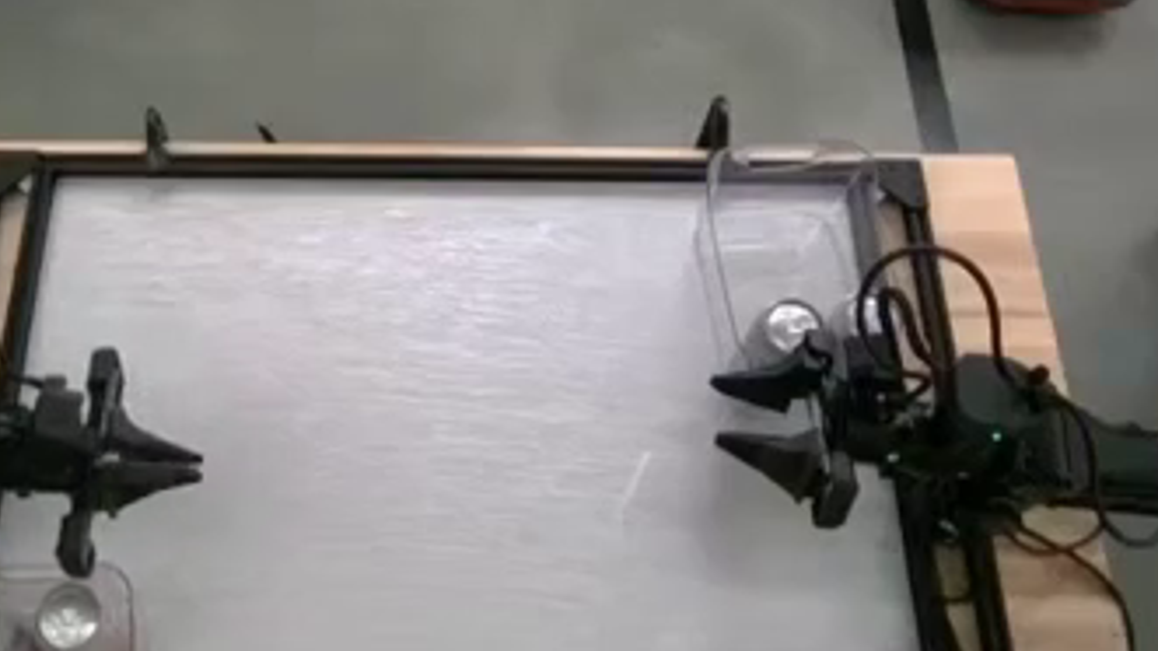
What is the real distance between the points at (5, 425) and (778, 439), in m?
0.600
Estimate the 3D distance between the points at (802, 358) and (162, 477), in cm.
52.2
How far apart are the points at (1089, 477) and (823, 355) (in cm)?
21.2
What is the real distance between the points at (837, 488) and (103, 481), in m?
0.547
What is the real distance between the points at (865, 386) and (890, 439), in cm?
5.8
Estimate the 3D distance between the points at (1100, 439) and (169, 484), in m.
0.727
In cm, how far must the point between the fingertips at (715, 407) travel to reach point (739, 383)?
3.8
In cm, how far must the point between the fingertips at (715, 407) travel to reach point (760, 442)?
5.4
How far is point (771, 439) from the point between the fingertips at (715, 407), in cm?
5.6
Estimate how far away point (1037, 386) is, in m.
0.792
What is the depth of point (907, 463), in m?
0.865
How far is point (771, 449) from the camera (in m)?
0.854
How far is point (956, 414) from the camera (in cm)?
80.9
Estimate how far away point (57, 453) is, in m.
0.822
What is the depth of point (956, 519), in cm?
92.7
